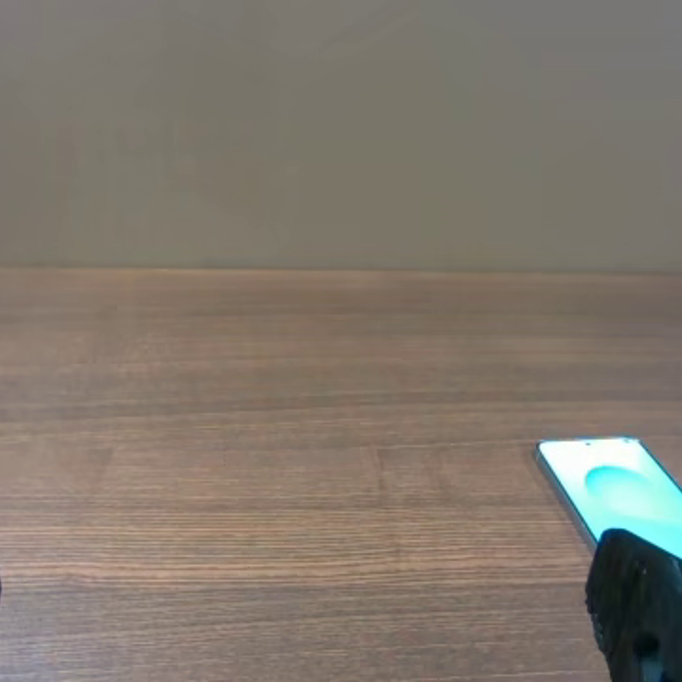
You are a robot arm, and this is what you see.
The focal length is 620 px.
(1) Are my fingertips within 600 millimeters of the phone at pixel [616, 489]?
Solution: yep
